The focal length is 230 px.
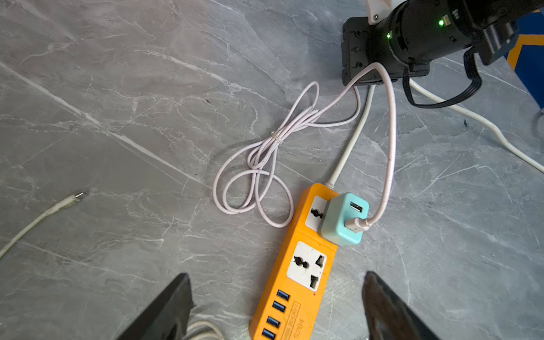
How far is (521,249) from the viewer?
12.51 inches

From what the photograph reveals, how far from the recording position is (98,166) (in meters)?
0.253

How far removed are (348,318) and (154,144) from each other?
0.282m

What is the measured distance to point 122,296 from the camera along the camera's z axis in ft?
0.744

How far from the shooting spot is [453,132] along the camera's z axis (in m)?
0.356

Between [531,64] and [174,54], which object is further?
[531,64]

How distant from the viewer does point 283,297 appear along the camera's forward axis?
22.5 centimetres

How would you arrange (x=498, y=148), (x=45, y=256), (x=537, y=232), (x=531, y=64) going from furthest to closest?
(x=531, y=64) → (x=498, y=148) → (x=537, y=232) → (x=45, y=256)

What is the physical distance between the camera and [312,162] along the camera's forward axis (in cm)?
30.0

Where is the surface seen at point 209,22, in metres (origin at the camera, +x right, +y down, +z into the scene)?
(-0.093, -0.207, 0.333)

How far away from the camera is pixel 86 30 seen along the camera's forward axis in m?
0.294

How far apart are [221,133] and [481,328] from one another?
382 millimetres

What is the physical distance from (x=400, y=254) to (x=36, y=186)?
40.4 centimetres

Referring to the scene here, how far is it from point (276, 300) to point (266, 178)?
121 mm

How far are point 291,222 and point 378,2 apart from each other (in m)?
0.259

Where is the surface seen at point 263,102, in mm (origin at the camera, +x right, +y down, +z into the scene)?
(-11, -88, 312)

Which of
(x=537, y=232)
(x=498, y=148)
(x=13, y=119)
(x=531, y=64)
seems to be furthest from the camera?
(x=531, y=64)

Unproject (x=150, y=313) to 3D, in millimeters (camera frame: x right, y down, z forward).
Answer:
(-39, 42, 77)

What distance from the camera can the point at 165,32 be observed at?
31.5cm

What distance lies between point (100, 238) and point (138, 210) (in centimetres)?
3.9

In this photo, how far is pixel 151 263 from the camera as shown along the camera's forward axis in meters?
0.238

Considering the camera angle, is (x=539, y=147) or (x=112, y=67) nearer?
(x=112, y=67)

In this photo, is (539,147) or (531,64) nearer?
(539,147)
